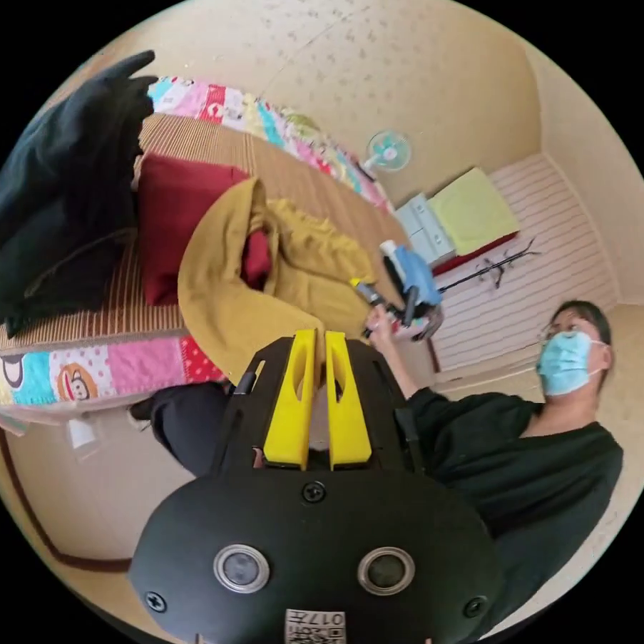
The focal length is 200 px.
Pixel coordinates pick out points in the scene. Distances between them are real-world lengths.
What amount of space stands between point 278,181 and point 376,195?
1294 millimetres

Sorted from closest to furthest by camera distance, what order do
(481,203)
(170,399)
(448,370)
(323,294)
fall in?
(170,399) → (323,294) → (481,203) → (448,370)

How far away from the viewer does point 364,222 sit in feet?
3.807

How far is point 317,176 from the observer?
0.998 meters

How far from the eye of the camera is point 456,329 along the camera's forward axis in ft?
9.345

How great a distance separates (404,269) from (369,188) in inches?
41.92

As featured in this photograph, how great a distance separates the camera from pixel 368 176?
1761 mm

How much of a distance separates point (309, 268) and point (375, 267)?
1.751 ft

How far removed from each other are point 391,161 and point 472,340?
2770 millimetres

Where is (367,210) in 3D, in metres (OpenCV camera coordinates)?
(0.324, -0.804, 1.303)

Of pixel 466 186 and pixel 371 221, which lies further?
pixel 466 186

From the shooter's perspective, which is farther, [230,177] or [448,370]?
[448,370]

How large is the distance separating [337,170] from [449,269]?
2.450 metres

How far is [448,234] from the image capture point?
2.466m

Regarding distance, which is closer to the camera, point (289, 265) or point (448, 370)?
point (289, 265)

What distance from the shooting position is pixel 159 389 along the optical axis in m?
0.301

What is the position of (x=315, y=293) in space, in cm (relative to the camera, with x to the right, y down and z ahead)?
(-2.0, -8.8, 61.5)

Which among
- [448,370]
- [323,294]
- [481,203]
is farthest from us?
[448,370]

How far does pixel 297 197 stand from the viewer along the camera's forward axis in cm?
78.3

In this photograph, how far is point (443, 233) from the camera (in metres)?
2.413

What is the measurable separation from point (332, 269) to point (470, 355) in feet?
10.378

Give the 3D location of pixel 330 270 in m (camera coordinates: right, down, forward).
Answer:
(0.031, -0.187, 0.716)

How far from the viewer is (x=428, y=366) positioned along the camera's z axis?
2.996 m
